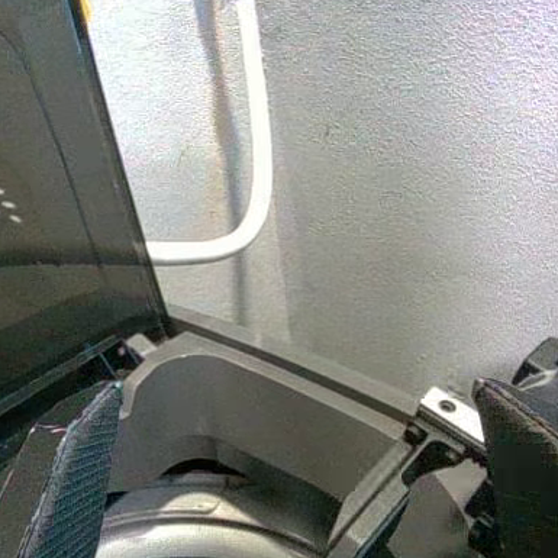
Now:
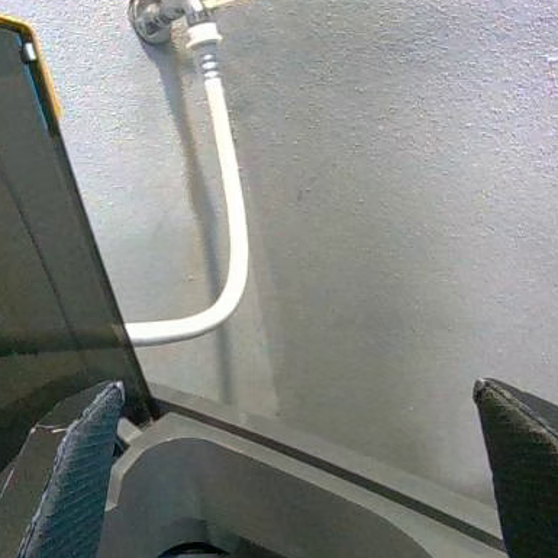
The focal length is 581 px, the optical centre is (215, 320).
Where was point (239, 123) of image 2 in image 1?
[270, 52]
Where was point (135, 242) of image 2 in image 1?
[157, 168]
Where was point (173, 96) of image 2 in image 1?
[203, 18]
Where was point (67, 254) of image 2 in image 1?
[91, 164]
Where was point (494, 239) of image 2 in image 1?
[524, 183]
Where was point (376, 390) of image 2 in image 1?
[389, 334]
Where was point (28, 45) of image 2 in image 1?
out of view
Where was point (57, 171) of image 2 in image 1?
[84, 77]
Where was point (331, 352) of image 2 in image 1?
[347, 294]
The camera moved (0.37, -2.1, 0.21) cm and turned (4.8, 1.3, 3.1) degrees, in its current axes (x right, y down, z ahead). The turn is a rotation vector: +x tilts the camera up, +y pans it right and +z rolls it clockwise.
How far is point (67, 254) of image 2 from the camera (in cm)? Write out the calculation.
In image 1: (91, 164)
Lens distortion: small
Corrected for the turn = (91, 164) rotated by (-4.8, -1.3, -3.1) degrees = (73, 222)
Parallax in y = 222 - 254 = -32 px
Pixels from centre = 222 - 320 = -98 px
Depth = (focal length * move down - pixels from centre * move ahead) / parallax = (581 * (-2.1) - (-98) * 0.21) / (-32) = (-1220.1 - (-20.58)) / (-32) = -1199.52 / (-32) = 37.5 cm
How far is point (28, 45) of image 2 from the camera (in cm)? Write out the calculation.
In image 1: out of view, so can't triangulate
Depth by eye: about 33.4 cm
